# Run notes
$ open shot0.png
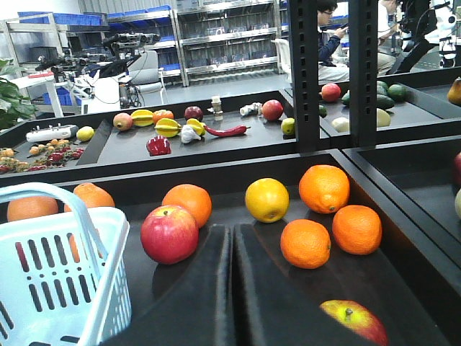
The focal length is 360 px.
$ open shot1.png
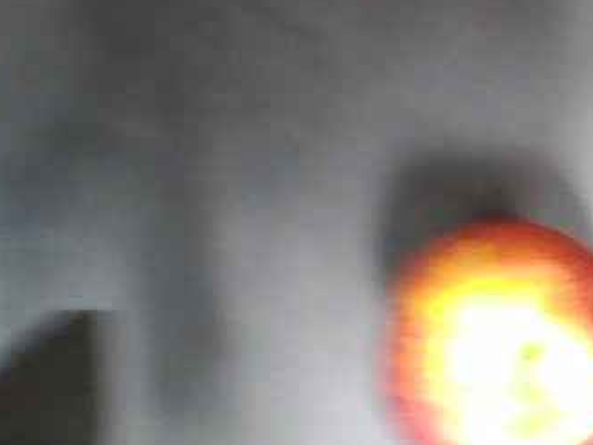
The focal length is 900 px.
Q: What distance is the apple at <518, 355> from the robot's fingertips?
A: 9.1cm
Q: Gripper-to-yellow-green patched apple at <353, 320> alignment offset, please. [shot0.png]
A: Right 12.8cm, down 20.9cm
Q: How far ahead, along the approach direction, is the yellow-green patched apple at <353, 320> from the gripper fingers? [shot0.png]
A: 18.2cm
